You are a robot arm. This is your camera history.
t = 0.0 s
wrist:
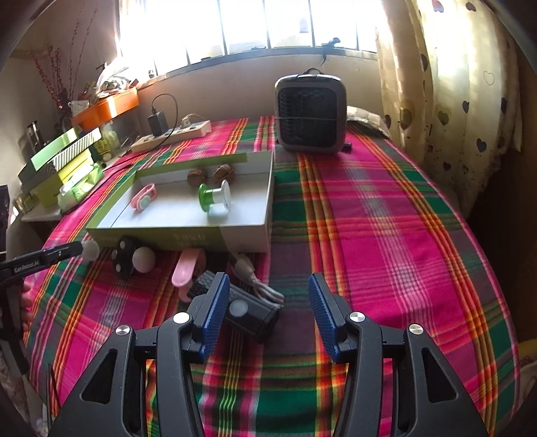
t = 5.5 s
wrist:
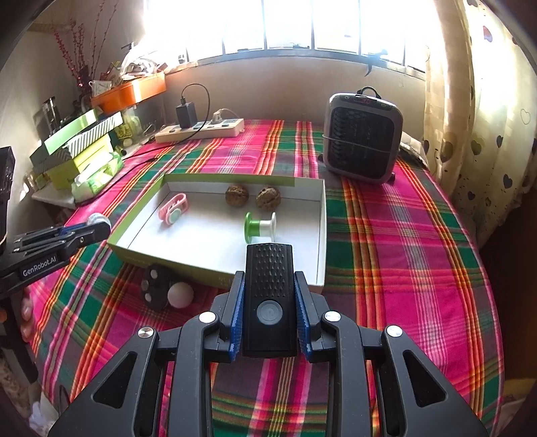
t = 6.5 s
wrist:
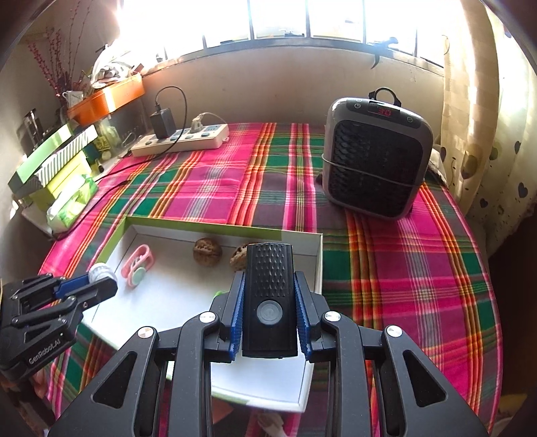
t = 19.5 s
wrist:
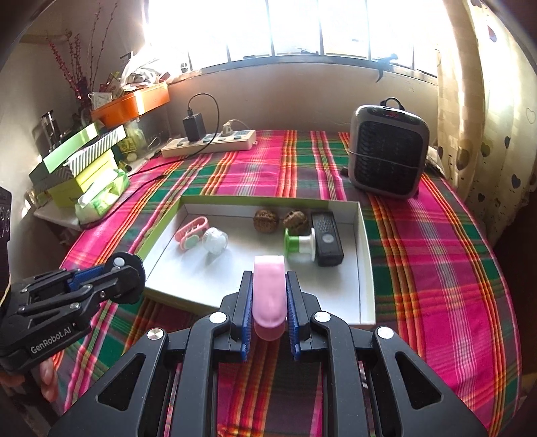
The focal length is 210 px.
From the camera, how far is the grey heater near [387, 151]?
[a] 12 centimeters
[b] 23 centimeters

b

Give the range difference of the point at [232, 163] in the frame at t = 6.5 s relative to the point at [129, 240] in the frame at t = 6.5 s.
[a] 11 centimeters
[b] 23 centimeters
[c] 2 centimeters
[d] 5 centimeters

a

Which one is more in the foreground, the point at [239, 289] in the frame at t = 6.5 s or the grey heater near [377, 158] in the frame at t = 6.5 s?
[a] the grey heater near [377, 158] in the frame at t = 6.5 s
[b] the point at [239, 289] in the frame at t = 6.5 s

b

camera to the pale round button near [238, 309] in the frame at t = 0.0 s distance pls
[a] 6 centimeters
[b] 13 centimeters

b

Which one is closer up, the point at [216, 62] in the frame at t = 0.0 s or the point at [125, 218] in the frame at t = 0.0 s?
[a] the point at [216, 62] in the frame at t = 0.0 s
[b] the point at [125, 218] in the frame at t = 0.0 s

b

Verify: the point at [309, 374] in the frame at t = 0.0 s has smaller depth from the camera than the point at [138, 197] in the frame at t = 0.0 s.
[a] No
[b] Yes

b

